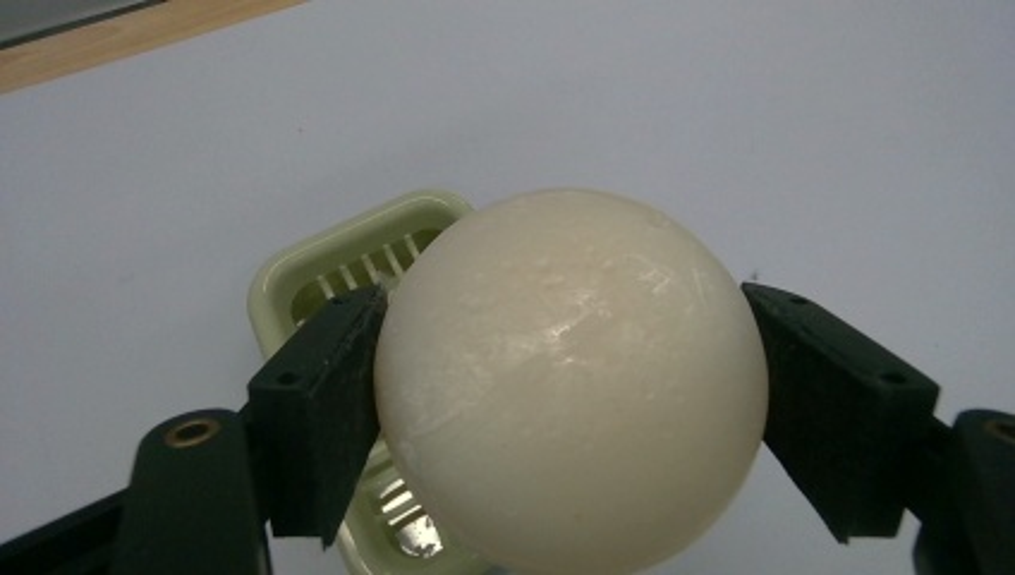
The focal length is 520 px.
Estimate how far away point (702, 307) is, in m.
0.079
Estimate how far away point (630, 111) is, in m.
0.253
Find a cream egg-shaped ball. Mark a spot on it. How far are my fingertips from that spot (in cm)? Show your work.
Where the fingertips would meet: pixel (552, 322), depth ≈ 11.4 cm
Cream egg-shaped ball: pixel (573, 379), depth ≈ 7.2 cm
Forward = object depth − fingertip depth = 7.2 − 11.4 = -4.2 cm
Right of the fingertips ≈ -0.1 cm
Down from the fingertips ≈ 0.5 cm
Straight-line distance = √(forward² + right² + down²) = √((-4.2)² + (-0.1)² + 0.5²) = 4.2 cm
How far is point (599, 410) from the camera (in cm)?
7.1
